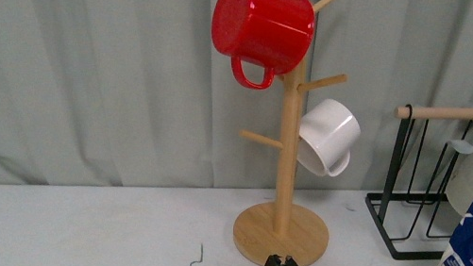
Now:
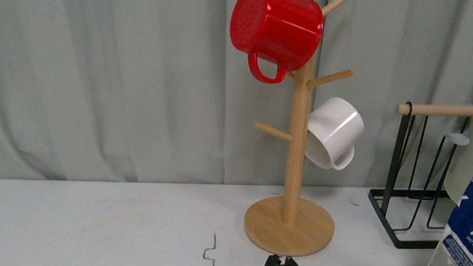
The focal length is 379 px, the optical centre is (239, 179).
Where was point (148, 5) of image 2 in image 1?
[125, 0]
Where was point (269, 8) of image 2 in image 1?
[253, 6]
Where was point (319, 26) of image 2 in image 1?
[310, 25]
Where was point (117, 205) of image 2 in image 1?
[100, 212]
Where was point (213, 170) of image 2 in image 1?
[202, 174]
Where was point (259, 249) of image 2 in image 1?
[248, 262]
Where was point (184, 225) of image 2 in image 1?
[170, 235]
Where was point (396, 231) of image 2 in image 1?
[393, 241]
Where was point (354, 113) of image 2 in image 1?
[349, 117]
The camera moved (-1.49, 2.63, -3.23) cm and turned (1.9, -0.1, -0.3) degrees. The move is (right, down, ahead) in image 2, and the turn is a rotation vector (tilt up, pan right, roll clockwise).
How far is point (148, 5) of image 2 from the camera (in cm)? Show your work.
In image 1: (125, 0)
Lens distortion: small
Without the rotation = (125, 0) rotated by (-1.9, 0.1, 0.3) degrees = (128, 15)
Shift in x = 128 - 148 = -20 px
Pixels from centre = 128 - 239 = -111 px
Depth = (focal length × move right - pixels from centre × move ahead) / shift = (379 × (-1.49) - (-111) × (-3.23)) / (-20) = (-564.71 - 358.53) / (-20) = -923.24 / (-20) = 46.2 cm
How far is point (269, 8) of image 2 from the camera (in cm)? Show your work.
In image 1: (253, 6)
Lens distortion: small
Without the rotation = (253, 6) rotated by (-1.9, 0.1, 0.3) degrees = (254, 21)
Shift in x = 254 - 269 = -15 px
Pixels from centre = 254 - 239 = 15 px
Depth = (focal length × move right - pixels from centre × move ahead) / shift = (379 × (-1.49) - 15 × (-3.23)) / (-15) = (-564.71 - (-48.45)) / (-15) = -516.26 / (-15) = 34.4 cm
